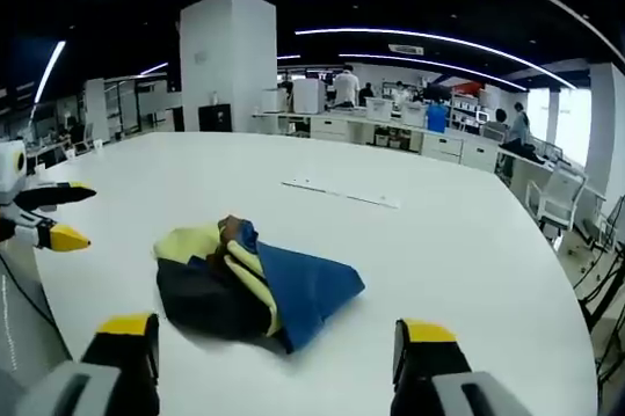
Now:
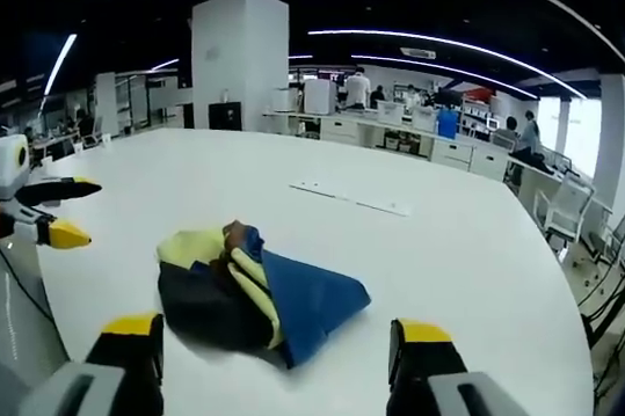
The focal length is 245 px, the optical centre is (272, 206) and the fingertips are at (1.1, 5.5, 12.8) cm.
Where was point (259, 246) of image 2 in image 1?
[254, 238]
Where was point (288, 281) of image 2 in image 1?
[283, 270]
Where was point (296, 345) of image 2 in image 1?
[294, 331]
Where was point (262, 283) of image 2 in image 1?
[259, 273]
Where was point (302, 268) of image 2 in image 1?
[296, 257]
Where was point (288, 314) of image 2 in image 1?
[285, 302]
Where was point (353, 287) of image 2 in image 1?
[346, 274]
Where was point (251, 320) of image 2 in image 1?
[248, 309]
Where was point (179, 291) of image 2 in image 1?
[177, 285]
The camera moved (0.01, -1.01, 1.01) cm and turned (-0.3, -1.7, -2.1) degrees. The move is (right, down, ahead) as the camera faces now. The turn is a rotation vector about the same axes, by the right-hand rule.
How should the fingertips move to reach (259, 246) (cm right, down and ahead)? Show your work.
In image 1: (254, 238)
Lens distortion: too large to triangulate
Depth by eye ≈ 30.3 cm
Right of the camera = (x − centre x) × depth ÷ focal length = (259 − 272) × 30.3 ÷ 245 = -1.6 cm
Down from the camera = (y − centre y) × depth ÷ focal length = (246 − 206) × 30.3 ÷ 245 = 4.9 cm
Offset = (right, down, depth) − fingertips = (-1.6, 4.9, 30.3) − (1.1, 5.5, 12.8) = (-2.7, -0.6, 17.5) cm
Would closing now pinch that exact spot? no
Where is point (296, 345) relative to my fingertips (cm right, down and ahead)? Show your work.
In image 1: (294, 331)
Lens distortion: too large to triangulate
Depth by eye ≈ 18.9 cm
Right of the camera ≈ 2.1 cm
Down from the camera ≈ 12.2 cm
Offset = (right, down, depth) − fingertips = (2.1, 12.2, 18.9) − (1.1, 5.5, 12.8) = (1.0, 6.7, 6.1) cm
Would closing now pinch that exact spot? no
